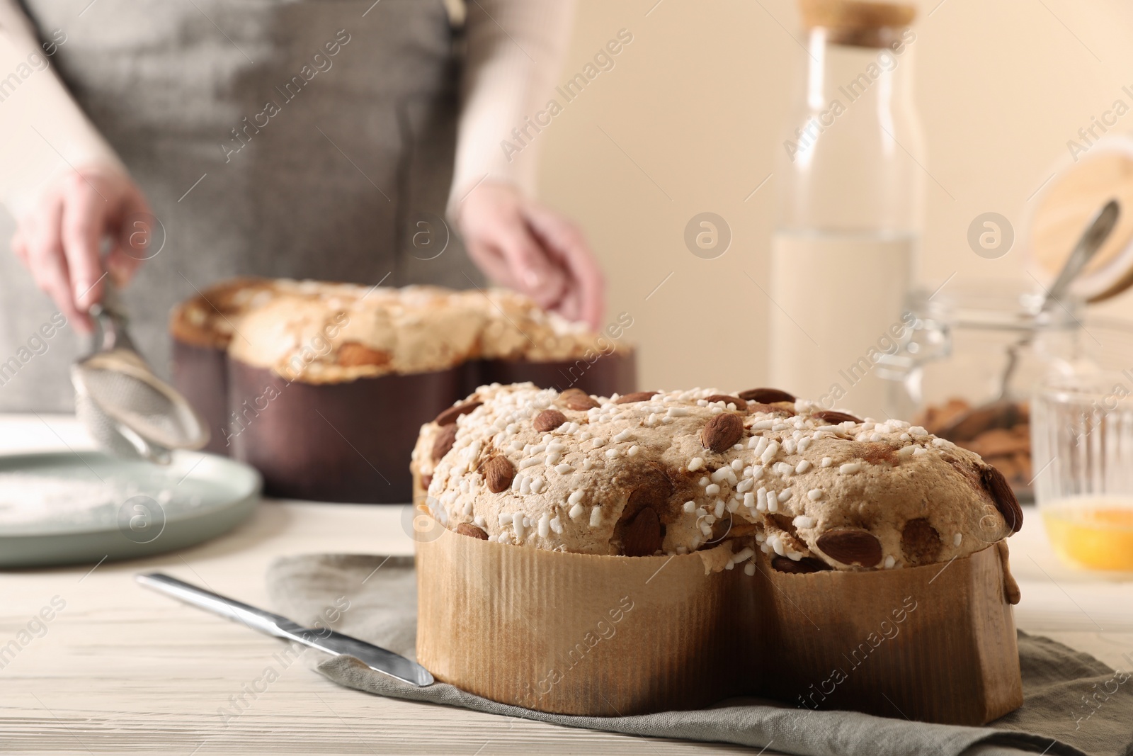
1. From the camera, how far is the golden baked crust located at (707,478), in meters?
0.548m.
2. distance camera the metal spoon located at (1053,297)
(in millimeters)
825mm.
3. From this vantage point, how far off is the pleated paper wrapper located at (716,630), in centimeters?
55.7cm.
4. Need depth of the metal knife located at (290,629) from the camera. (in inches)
23.8in.
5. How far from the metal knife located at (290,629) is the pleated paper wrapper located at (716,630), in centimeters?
16.1cm.
